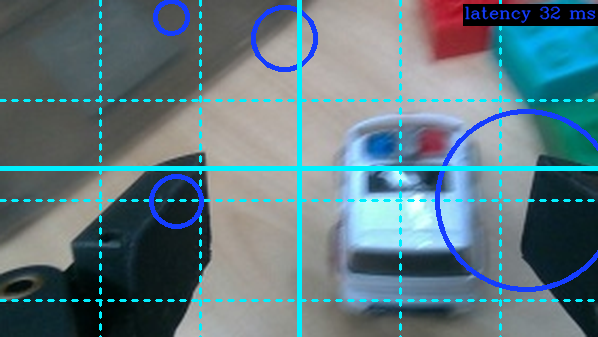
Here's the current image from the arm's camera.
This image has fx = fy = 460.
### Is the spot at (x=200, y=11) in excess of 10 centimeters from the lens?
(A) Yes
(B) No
A

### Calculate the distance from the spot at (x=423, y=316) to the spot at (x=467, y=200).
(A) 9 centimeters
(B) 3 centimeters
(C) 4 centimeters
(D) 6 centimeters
C

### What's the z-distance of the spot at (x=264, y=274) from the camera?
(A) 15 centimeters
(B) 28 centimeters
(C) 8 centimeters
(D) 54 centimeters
A

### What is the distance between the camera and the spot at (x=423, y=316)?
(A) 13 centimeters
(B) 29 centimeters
A

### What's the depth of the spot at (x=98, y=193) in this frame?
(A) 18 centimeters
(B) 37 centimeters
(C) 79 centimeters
A

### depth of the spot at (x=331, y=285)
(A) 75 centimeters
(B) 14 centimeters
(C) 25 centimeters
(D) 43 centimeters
B

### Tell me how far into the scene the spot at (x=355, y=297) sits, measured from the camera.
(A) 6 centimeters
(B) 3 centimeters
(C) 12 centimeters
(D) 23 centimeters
C

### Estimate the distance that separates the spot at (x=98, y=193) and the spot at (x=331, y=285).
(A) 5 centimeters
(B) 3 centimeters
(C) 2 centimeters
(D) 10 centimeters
D

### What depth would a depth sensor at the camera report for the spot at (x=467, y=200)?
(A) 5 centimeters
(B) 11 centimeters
B

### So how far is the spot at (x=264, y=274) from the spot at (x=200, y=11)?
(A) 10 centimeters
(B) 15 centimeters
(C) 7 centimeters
A

